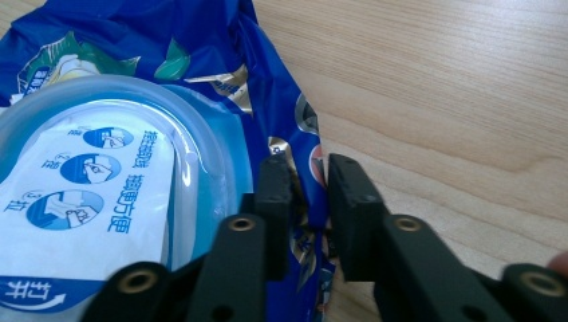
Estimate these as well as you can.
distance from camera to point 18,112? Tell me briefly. Along the camera's viewing axis, point 18,112 is 12.9 cm out.
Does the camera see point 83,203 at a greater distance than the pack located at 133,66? No
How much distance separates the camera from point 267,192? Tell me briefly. Looking through the camera, point 267,192 is about 7.6 cm away.
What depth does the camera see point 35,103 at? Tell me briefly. Relative to the camera, point 35,103 sits at a depth of 13.1 cm.
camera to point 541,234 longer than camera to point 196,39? No
